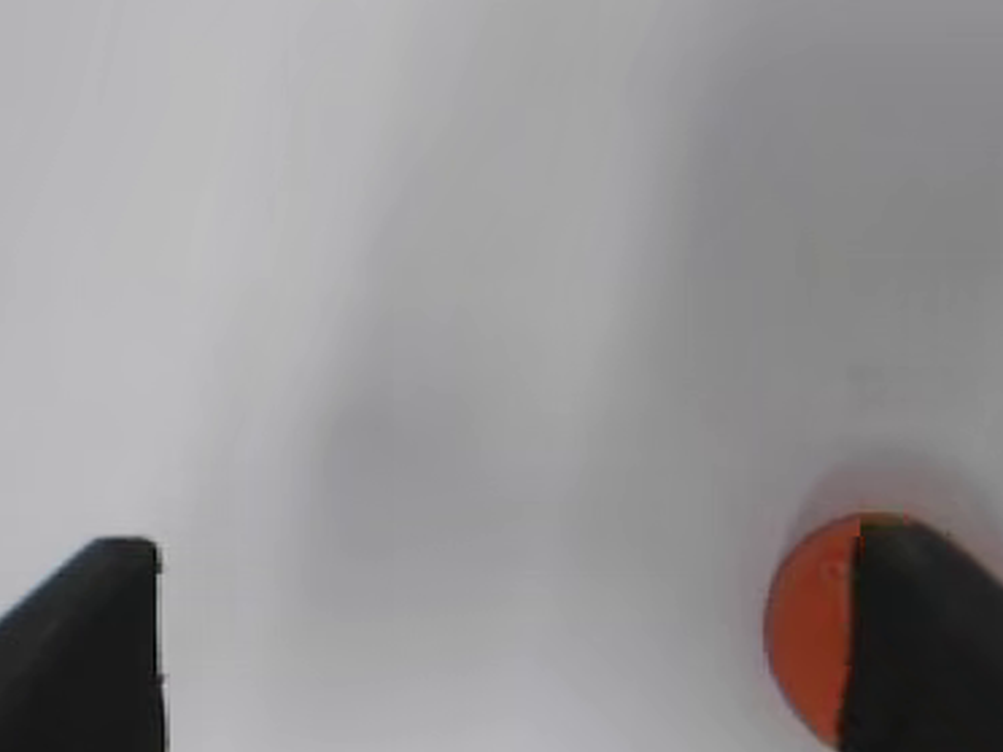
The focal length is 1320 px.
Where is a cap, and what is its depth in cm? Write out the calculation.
Pixel: (810, 623)
Endpoints: (791, 705), (853, 515)
Apparent span = sqrt((853 - 791)^2 + (705 - 515)^2) = 200 px
Actual span ≈ 2.5 cm
Distance = focal length * actual span / apparent span = 1320 * 2.5 / 200 = 16.5 cm
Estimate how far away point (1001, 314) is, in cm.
16.9
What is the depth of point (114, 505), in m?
0.180
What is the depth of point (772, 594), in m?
0.170
